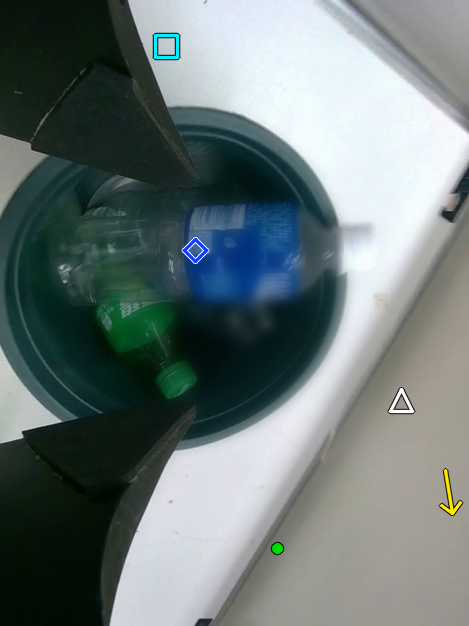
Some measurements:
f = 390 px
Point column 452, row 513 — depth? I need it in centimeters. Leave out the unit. 47.6
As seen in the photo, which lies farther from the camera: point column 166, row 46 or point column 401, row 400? point column 401, row 400
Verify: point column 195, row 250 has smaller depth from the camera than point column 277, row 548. yep
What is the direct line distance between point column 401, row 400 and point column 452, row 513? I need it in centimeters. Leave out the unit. 16.5
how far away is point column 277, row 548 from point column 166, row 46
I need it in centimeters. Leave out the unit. 80.7
